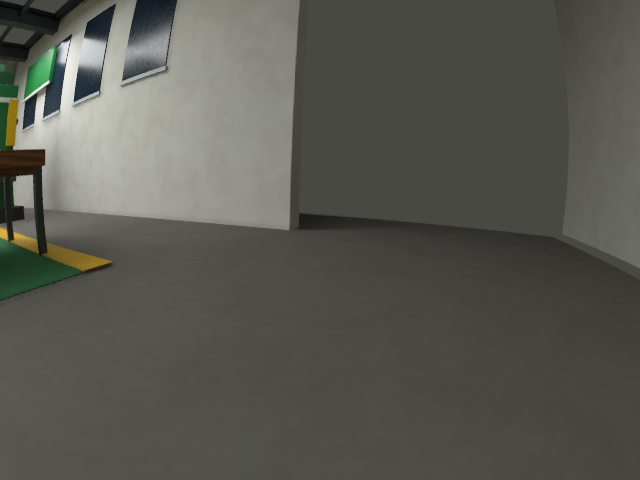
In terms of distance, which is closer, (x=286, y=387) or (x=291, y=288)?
(x=286, y=387)

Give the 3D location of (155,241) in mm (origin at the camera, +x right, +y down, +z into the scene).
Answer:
(-1351, 12, 2302)

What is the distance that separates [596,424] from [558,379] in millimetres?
224

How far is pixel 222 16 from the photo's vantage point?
9.237 ft

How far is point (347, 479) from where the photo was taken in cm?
45.1

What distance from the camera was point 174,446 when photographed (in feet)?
1.59

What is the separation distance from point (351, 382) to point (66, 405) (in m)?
0.75

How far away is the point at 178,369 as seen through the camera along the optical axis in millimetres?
755

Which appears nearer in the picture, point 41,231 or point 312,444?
point 312,444

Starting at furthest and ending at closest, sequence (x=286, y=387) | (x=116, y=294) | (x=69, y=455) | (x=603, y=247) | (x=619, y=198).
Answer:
1. (x=603, y=247)
2. (x=619, y=198)
3. (x=116, y=294)
4. (x=286, y=387)
5. (x=69, y=455)

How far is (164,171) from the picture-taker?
3.40 metres

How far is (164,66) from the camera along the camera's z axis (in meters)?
3.12

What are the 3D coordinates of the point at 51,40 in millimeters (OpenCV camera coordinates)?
(-6095, -4528, 4067)

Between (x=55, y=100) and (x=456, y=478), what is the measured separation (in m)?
7.35

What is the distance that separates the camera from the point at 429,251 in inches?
91.63

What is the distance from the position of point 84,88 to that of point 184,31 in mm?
2408

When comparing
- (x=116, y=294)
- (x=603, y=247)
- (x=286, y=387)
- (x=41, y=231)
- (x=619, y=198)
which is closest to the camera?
(x=286, y=387)

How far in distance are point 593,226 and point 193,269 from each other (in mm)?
4322

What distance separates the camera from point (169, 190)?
342.3 centimetres

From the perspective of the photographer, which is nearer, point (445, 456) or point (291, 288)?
point (445, 456)

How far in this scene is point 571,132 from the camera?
3.34 m

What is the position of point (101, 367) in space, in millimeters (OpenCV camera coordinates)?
(-631, 368, 687)

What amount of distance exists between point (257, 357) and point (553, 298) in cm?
150.0
